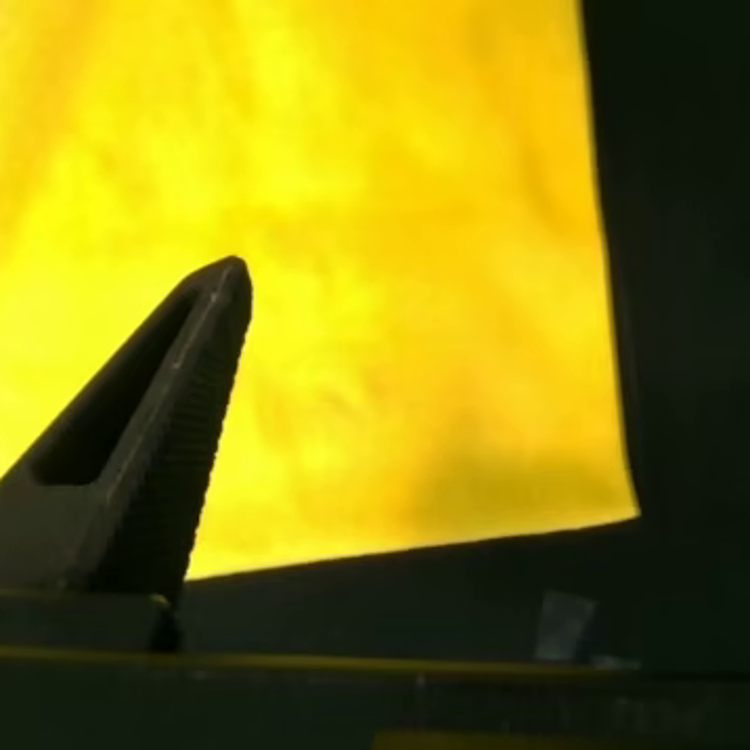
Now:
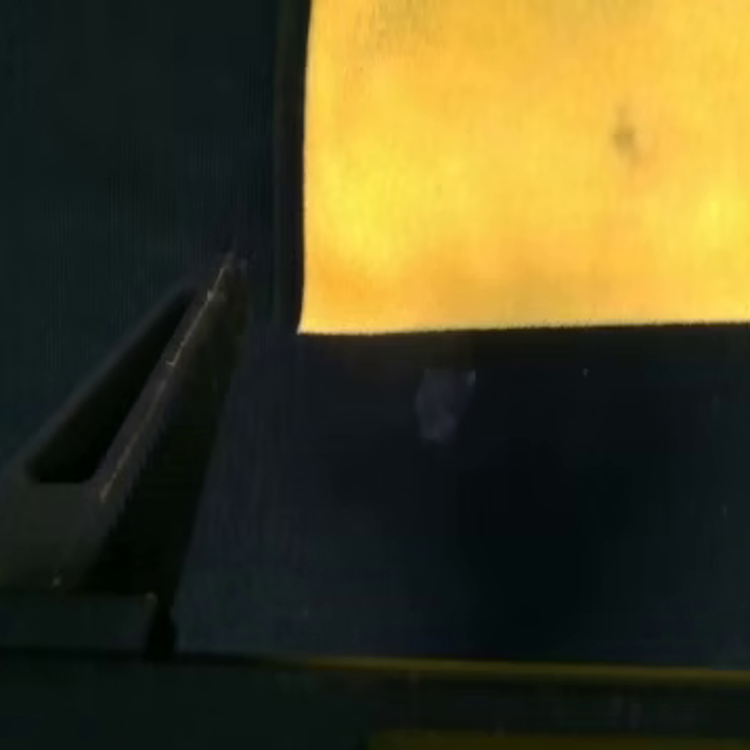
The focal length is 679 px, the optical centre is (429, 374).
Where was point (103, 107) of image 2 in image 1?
out of view
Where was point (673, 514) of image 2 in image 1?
out of view
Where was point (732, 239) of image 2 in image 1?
[286, 498]
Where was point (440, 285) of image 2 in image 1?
hidden
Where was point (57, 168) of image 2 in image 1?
out of view
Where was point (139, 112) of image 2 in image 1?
out of view
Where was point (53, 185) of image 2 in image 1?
out of view
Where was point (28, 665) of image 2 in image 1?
on the gripper
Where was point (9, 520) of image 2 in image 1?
on the gripper
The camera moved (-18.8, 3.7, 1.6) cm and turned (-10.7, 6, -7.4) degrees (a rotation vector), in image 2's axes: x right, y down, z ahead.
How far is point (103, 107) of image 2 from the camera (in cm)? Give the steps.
Same point in image 1: out of view, so can't triangulate
Depth by eye ≈ 19.3 cm
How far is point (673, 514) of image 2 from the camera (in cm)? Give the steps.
Same point in image 1: out of view, so can't triangulate
Depth by eye ≈ 25.4 cm
